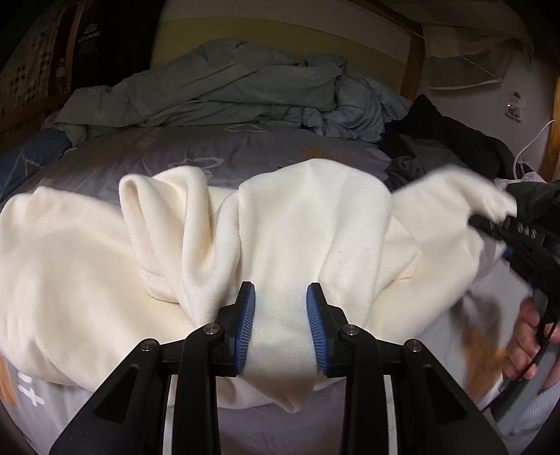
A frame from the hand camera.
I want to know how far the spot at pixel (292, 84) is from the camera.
Approx. 62.3 cm

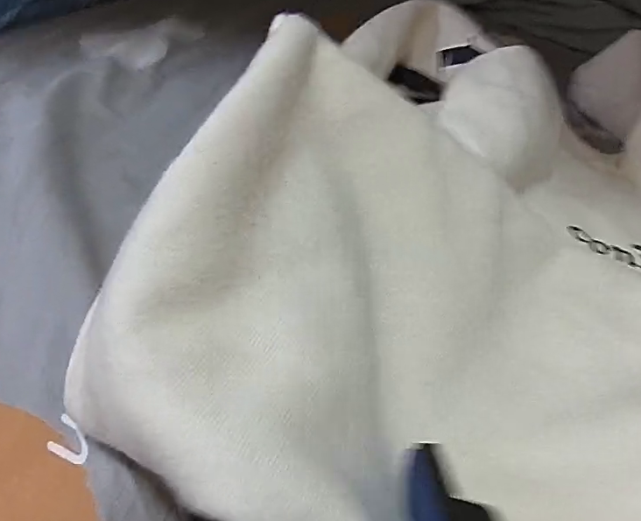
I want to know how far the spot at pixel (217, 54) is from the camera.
Approx. 38.9 cm

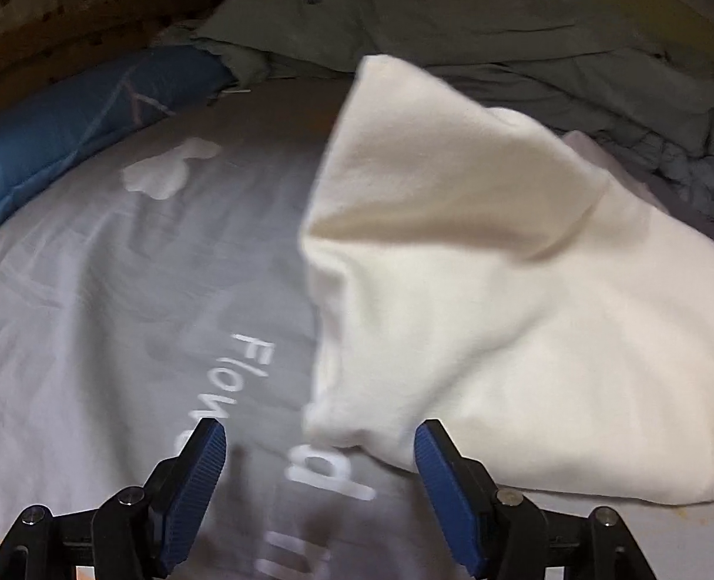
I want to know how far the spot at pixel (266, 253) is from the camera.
Approx. 23.0 cm

